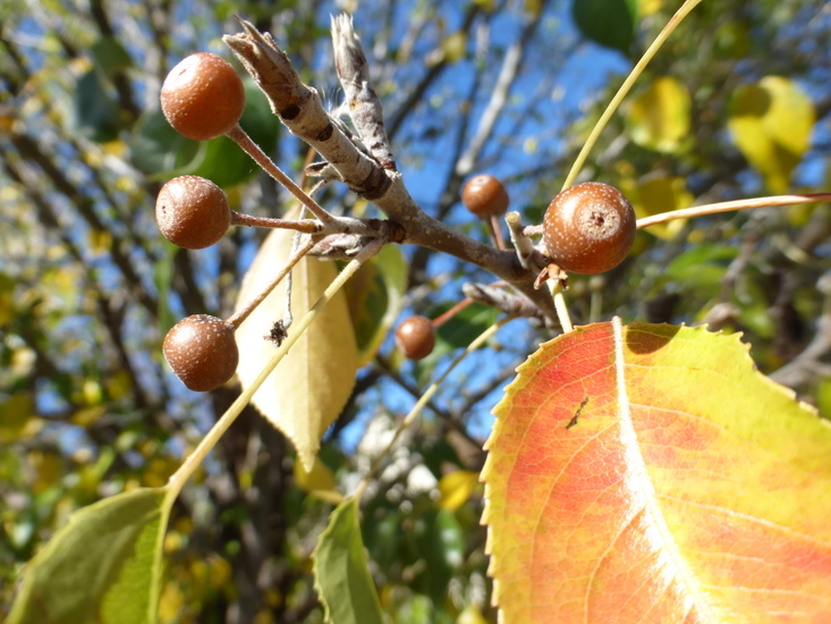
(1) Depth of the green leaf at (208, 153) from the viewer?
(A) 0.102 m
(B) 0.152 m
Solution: B
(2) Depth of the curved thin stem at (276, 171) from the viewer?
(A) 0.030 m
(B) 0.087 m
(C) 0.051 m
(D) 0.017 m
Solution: B
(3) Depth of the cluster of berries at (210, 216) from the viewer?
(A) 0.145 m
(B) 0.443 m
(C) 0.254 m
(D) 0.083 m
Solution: D
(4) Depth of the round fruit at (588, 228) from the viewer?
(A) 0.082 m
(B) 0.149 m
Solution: A
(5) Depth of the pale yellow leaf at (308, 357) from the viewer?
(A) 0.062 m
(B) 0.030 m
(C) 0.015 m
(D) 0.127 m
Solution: D
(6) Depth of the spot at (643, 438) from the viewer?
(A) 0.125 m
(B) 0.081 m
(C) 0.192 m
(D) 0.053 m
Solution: B
